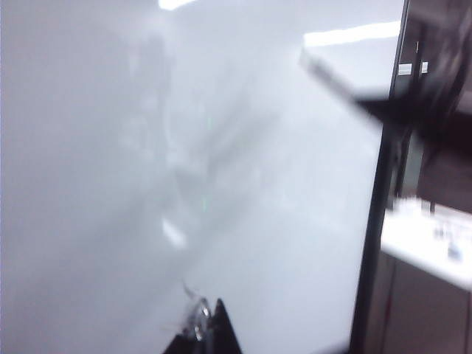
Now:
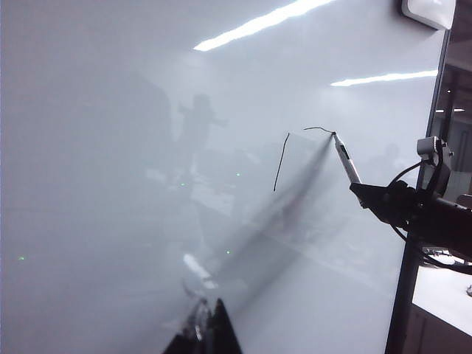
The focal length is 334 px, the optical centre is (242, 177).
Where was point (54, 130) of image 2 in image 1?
[12, 50]
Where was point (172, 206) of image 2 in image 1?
[144, 136]
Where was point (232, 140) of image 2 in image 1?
[201, 68]
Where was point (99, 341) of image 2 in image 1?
[79, 272]
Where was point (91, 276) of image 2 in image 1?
[64, 207]
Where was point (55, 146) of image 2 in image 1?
[14, 67]
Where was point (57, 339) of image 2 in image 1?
[34, 271]
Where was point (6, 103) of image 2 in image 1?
out of view
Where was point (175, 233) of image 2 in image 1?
[149, 164]
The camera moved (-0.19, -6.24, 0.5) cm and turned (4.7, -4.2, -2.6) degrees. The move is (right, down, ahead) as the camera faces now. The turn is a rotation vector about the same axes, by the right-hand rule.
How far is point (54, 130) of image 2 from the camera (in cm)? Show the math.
Same point in image 1: (12, 50)
Lens distortion: small
With the camera's turn undone = (12, 50) rotated by (-4.7, 4.2, 2.6) degrees = (57, 76)
Parallax in y = 76 - 130 = -54 px
Pixels from centre = 76 - 177 = -101 px
Depth = (focal length * move down - pixels from centre * move ahead) / parallax = (334 * (-6.24) - (-101) * 0.5) / (-54) = (-2084.16 - (-50.5)) / (-54) = -2033.66 / (-54) = 37.7 cm
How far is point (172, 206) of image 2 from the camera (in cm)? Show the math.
Same point in image 1: (144, 136)
Lens distortion: small
With the camera's turn undone = (144, 136) rotated by (-4.7, 4.2, 2.6) degrees = (172, 160)
Parallax in y = 160 - 206 = -46 px
Pixels from centre = 160 - 177 = -17 px
Depth = (focal length * move down - pixels from centre * move ahead) / parallax = (334 * (-6.24) - (-17) * 0.5) / (-46) = (-2084.16 - (-8.5)) / (-46) = -2075.66 / (-46) = 45.1 cm
